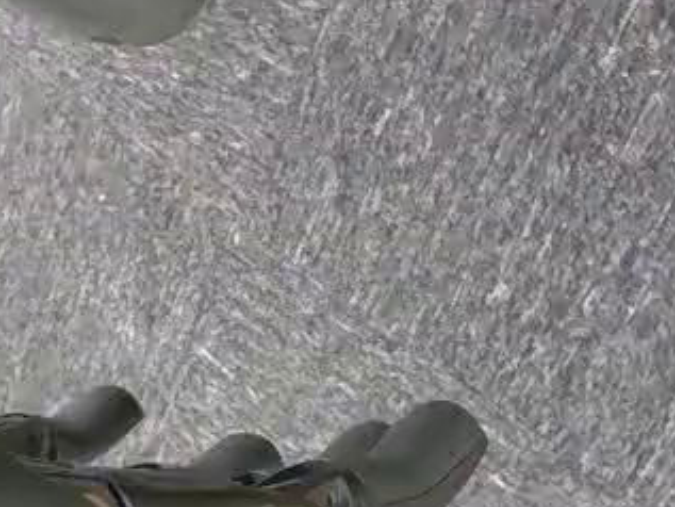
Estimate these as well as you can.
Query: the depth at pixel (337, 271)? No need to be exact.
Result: approx. 0.69 m
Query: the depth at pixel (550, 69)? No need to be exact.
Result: approx. 0.58 m
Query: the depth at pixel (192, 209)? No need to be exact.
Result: approx. 0.76 m
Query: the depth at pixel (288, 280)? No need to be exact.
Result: approx. 0.71 m
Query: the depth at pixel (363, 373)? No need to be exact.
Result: approx. 0.69 m
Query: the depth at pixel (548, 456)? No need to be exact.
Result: approx. 0.61 m
